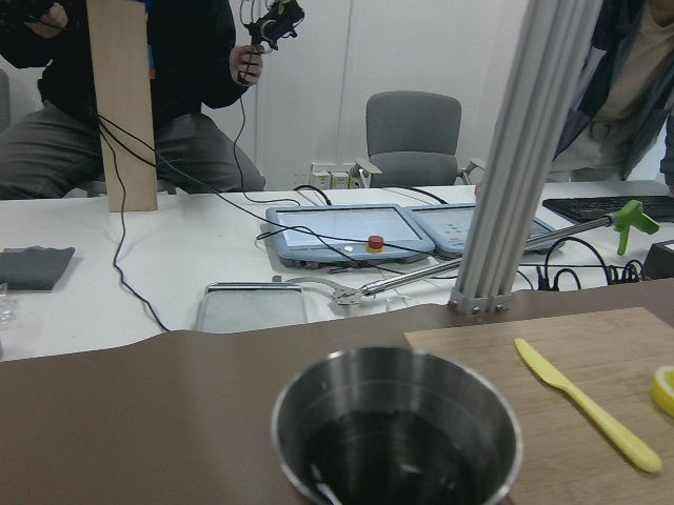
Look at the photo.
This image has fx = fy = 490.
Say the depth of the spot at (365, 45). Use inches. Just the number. 90.6
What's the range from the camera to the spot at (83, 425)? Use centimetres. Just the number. 38.5
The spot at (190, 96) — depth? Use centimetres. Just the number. 129.7
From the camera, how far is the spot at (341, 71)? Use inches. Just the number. 91.3
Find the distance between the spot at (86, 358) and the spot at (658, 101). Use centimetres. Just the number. 166.4
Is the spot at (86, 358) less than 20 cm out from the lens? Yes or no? No
